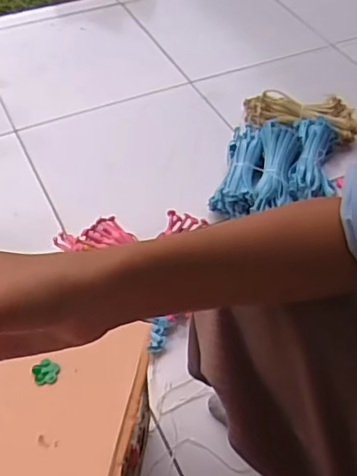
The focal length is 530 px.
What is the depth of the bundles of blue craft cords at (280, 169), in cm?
94.5
